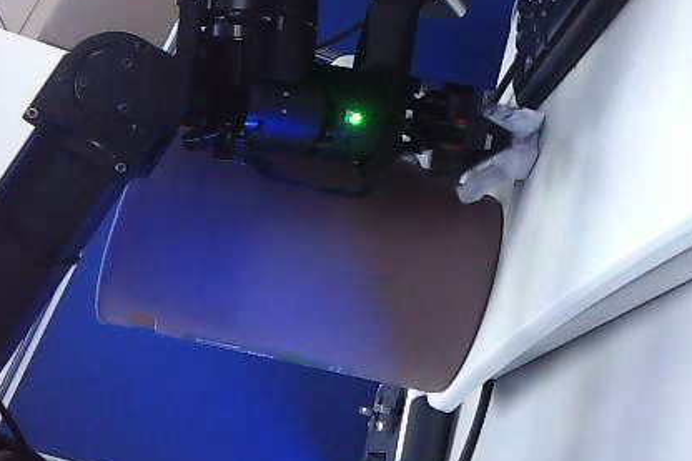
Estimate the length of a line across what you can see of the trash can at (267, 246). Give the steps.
Physical size ≈ 25.2 cm
Opposite edges: (119, 214), (488, 294)
Size in pixels = √((488 − 119)² + (294 − 214)²) = 378 px
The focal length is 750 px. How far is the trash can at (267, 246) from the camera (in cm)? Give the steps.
Distance from the camera = focal length × physical size / size in pixels = 750 × 25.2 / 378 = 50.0 cm
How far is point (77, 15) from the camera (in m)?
2.125
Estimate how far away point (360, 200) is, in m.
0.530
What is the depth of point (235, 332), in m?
0.523
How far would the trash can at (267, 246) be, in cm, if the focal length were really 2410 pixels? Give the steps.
Distance from the camera = focal length × physical size / size in pixels = 2410 × 25.2 / 378 = 160.7 cm
